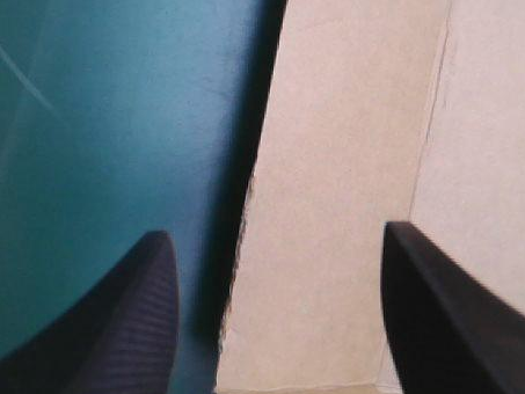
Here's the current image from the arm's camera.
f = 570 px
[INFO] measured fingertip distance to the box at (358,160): 0.179 m
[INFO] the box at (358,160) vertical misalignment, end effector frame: down 0.052 m
